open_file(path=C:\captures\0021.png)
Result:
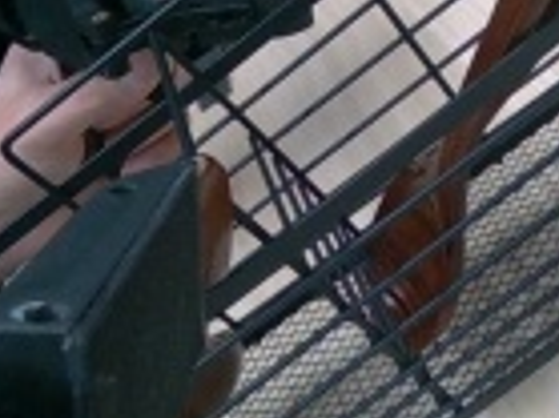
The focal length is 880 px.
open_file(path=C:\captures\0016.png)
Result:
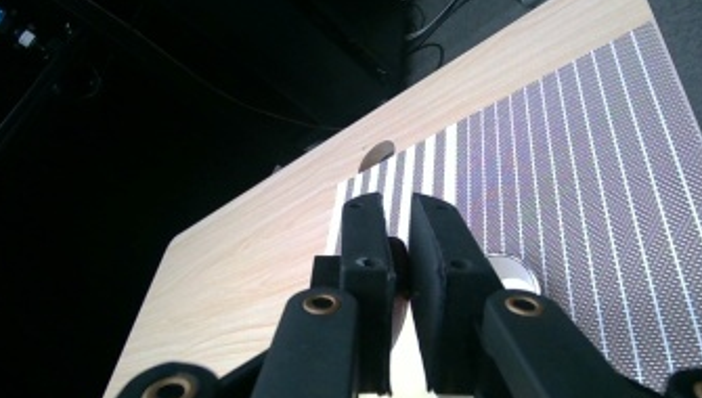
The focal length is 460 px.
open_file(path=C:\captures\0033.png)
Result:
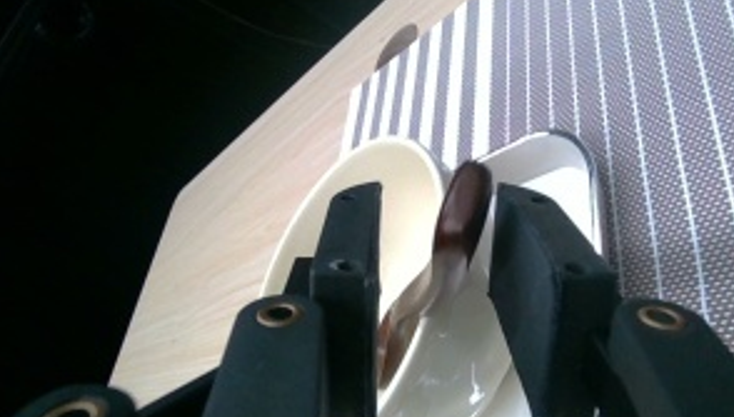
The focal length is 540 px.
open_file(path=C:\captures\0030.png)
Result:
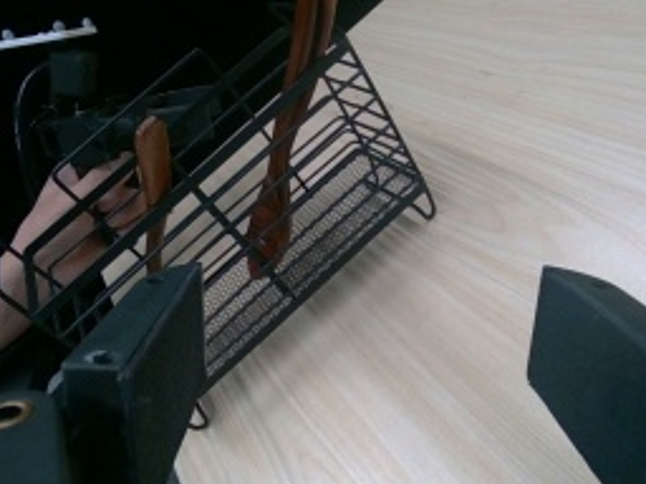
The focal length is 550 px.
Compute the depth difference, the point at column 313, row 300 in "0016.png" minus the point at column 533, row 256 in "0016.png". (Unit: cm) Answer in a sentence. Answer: My estimate is -20.3 cm.
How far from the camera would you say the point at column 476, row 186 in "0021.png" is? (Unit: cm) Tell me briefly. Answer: 34.2 cm from the camera.
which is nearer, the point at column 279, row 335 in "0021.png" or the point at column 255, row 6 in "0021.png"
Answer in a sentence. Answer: The point at column 255, row 6 in "0021.png" is closer.
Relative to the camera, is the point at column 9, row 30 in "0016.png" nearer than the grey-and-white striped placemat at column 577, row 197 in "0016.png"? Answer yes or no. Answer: no
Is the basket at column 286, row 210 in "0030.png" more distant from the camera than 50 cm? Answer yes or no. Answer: no
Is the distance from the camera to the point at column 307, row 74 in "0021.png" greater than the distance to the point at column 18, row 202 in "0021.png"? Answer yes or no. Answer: yes
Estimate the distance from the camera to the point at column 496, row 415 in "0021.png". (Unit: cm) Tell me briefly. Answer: About 28.5 cm.
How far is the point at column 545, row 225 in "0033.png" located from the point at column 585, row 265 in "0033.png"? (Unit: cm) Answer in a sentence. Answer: It comes to 1.3 cm.
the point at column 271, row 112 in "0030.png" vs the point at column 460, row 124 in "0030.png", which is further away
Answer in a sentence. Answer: The point at column 460, row 124 in "0030.png", it's more distant.
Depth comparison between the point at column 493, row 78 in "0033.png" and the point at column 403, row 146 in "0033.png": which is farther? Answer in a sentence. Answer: The point at column 493, row 78 in "0033.png" is farther.
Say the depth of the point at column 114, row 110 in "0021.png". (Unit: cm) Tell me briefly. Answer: 33.0 cm, roughly.
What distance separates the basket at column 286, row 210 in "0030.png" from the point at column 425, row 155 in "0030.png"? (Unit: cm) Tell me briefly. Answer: Around 12.9 cm.
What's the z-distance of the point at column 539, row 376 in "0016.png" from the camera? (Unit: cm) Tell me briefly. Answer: Somewhere near 5.5 cm.
